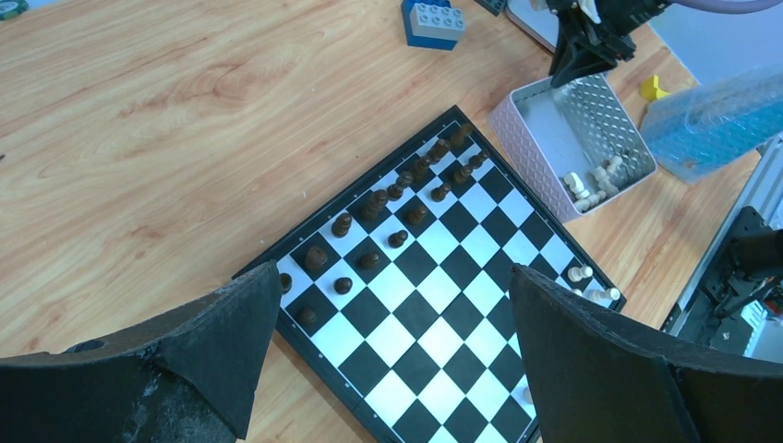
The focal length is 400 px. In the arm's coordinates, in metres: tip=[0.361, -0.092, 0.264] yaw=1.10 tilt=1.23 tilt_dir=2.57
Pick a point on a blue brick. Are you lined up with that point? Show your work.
Blue brick: at (432, 42)
Going straight down, the gripper lands at: (324, 323)
Gap right in the image ≈ 0.112 m
Gap up in the image ≈ 0.352 m
Image right, in the arm's axes = (cos(yaw), sin(yaw)) = (cos(1.10), sin(1.10)) = (0.454, 0.891)
Image up, in the arm's axes = (-sin(yaw), cos(yaw)) = (-0.891, 0.454)
Move = gap right × image right + gap up × image up = 0.112 × (0.454, 0.891) + 0.352 × (-0.891, 0.454) = (-0.263, 0.260) m
Goal = tip + move = (0.361, -0.092) + (-0.263, 0.260) = (0.098, 0.168) m
Distance to move = √((-0.263)² + 0.260²) = 0.370 m
Lined up (within 0.02 m)? 0.370 ≥ 0.02, so no
